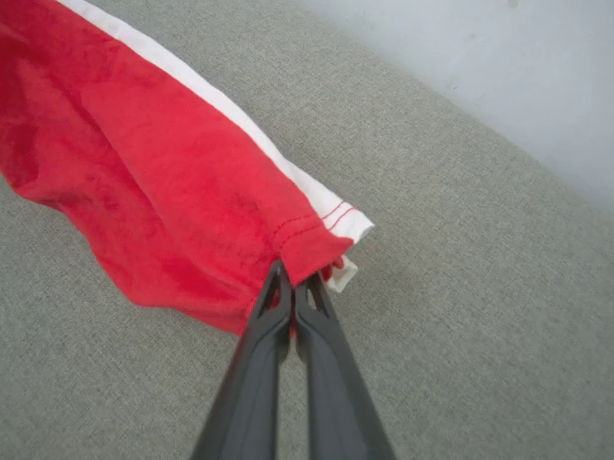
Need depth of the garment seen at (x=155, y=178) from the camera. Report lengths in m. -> The depth is 0.148 m.
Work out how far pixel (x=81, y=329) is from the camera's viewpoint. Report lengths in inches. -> The depth is 7.7 in.
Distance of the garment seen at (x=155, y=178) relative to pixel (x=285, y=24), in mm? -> About 270 mm apart.
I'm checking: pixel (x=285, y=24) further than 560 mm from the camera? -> No.
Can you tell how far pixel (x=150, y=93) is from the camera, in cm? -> About 16.8 cm from the camera.
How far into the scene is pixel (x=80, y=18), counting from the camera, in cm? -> It's roughly 18.3 cm from the lens.
